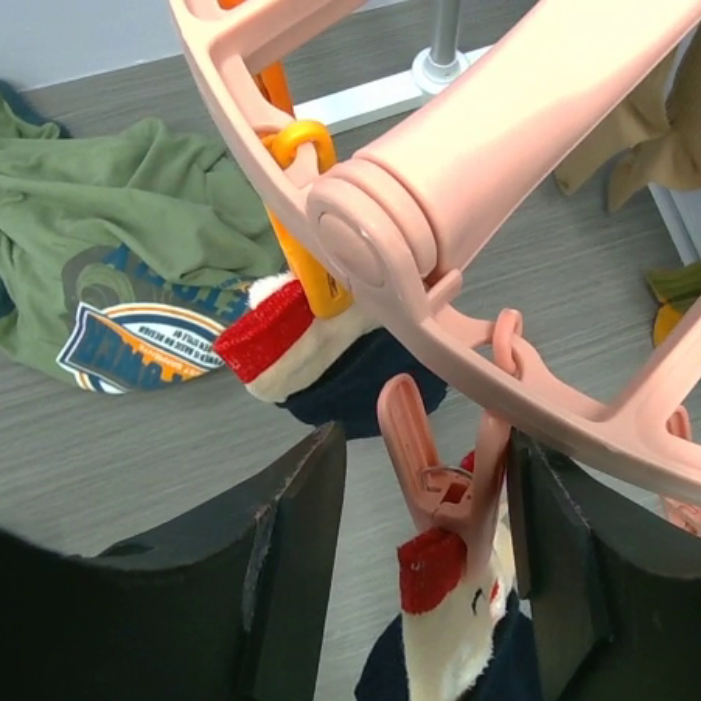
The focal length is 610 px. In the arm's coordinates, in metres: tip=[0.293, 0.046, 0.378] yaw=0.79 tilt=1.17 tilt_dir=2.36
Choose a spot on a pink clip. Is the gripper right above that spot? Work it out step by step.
Pink clip: pixel (448, 498)
Going straight down, the gripper lands at: (427, 446)
Error right in the image ≈ 0.005 m
Error up in the image ≈ -0.012 m
Image right, in the arm's axes = (cos(yaw), sin(yaw)) = (cos(0.79), sin(0.79)) = (0.704, 0.710)
Image up, in the arm's axes = (-sin(yaw), cos(yaw)) = (-0.710, 0.704)
Move = error right * image right + error up * image up = 0.005 * (0.704, 0.710) + (-0.012) * (-0.710, 0.704) = (0.012, -0.005) m
New position = tip + move = (0.293, 0.046) + (0.012, -0.005) = (0.305, 0.041) m
Length of the move = sqrt(0.012^2 + (-0.005)^2) = 0.013 m
Lined up (within 0.02 m)? 0.013 < 0.02, so yes
